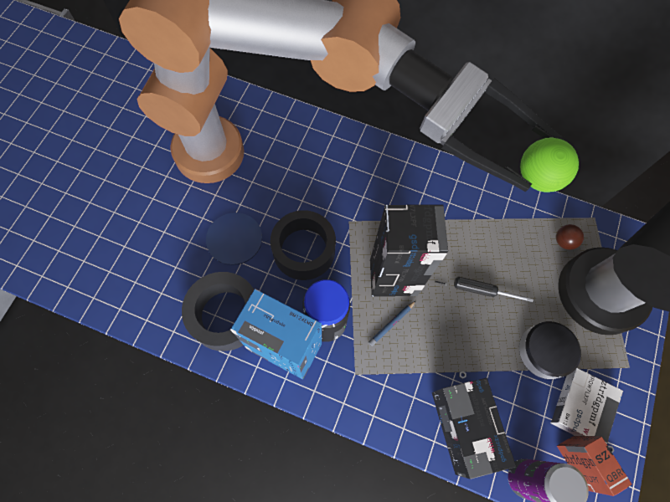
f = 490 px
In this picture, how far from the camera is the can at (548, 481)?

59.5 centimetres or so.

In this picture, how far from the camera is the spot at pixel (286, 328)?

62.3 centimetres or so.

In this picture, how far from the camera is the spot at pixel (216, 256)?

82.1 centimetres or so.

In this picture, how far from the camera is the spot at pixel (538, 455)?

72.9 centimetres or so.

